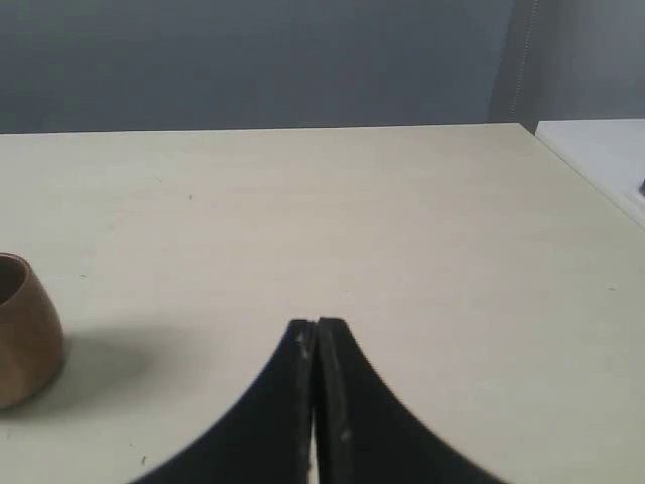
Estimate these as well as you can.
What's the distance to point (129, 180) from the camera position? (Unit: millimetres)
About 554 millimetres
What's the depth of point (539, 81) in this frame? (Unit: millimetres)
About 973 millimetres
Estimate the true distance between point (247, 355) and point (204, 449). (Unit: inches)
About 11.4 inches
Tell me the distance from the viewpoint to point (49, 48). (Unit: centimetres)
About 80.9 centimetres
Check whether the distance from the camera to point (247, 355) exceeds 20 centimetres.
Yep
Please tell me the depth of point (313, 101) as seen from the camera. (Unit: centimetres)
About 92.3 centimetres
